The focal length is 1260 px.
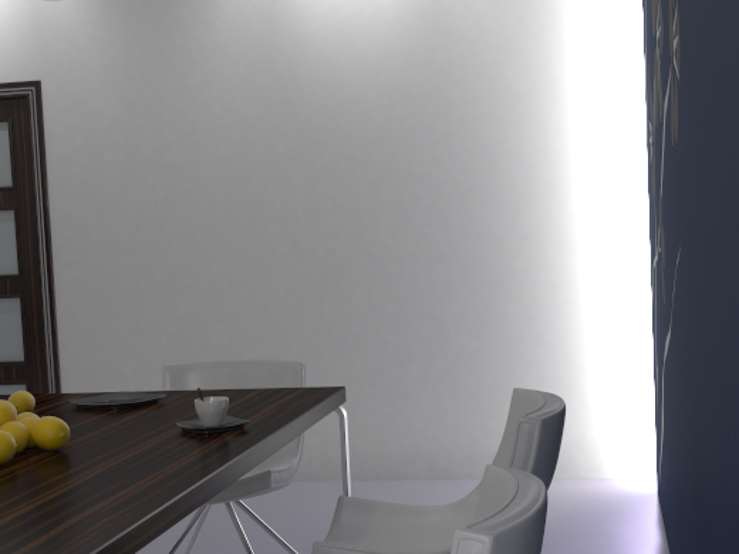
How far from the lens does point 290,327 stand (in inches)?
245

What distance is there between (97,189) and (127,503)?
172 inches

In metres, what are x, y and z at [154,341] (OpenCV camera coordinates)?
(-1.08, 0.33, 6.35)

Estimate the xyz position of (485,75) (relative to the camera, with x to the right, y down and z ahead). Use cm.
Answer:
(55, -95, 599)

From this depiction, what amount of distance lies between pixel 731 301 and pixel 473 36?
4.11 metres

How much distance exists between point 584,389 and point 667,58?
255cm

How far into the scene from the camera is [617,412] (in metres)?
5.95

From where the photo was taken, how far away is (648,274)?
5.90 m

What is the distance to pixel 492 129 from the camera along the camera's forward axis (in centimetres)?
600

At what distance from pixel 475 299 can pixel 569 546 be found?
63.1 inches

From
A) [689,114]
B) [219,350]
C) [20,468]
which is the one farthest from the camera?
[219,350]

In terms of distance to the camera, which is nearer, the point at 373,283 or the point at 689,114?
the point at 689,114

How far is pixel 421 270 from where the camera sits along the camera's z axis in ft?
20.0

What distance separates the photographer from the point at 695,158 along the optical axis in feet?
8.97

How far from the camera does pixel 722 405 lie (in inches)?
89.3

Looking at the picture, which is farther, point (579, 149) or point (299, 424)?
point (579, 149)

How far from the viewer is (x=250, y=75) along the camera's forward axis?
20.3 ft

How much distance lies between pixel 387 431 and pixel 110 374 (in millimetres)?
1452

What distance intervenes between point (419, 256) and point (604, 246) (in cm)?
88

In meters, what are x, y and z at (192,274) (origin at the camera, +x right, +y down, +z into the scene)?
(-0.88, -0.01, 6.30)

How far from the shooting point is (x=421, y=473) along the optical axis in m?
6.13

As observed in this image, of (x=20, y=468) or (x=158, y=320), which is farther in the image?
(x=158, y=320)

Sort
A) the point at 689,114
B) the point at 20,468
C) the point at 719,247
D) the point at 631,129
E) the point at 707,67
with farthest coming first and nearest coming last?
the point at 631,129 → the point at 689,114 → the point at 20,468 → the point at 707,67 → the point at 719,247
